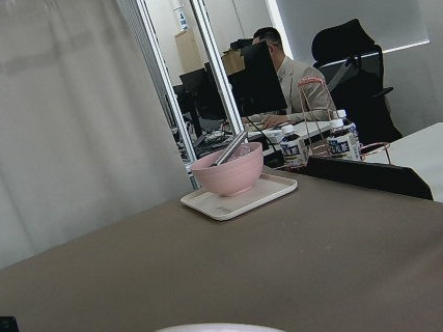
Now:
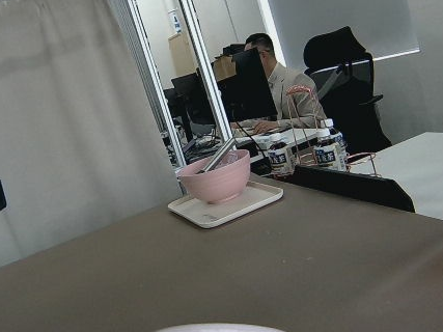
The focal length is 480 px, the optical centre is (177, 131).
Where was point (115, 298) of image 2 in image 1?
[132, 290]
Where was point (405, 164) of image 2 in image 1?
[420, 154]
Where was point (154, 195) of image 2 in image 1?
[165, 190]
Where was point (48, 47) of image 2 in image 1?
[57, 44]
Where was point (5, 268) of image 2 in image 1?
[20, 264]
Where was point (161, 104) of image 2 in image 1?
[170, 99]
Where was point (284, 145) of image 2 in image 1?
[297, 137]
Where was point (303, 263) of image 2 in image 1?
[321, 252]
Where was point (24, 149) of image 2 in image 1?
[35, 147]
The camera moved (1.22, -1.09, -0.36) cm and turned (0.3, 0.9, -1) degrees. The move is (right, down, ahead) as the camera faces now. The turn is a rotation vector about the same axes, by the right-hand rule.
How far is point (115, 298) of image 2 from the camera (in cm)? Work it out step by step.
Same point in image 1: (132, 290)
Lens distortion: small
With the camera's turn undone = (132, 290) rotated by (-0.3, -0.9, 1) degrees = (121, 292)
Disparity in x = 121 − 115 = 6 px, too small to triangulate
Depth by eye ≈ 84.3 cm
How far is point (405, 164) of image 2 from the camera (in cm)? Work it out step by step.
Same point in image 1: (420, 154)
Lens distortion: small
With the camera's turn undone = (420, 154) rotated by (-0.3, -0.9, 1) degrees = (410, 160)
Disparity in x = 410 − 405 = 5 px, too small to triangulate
Depth by eye ≈ 138.3 cm
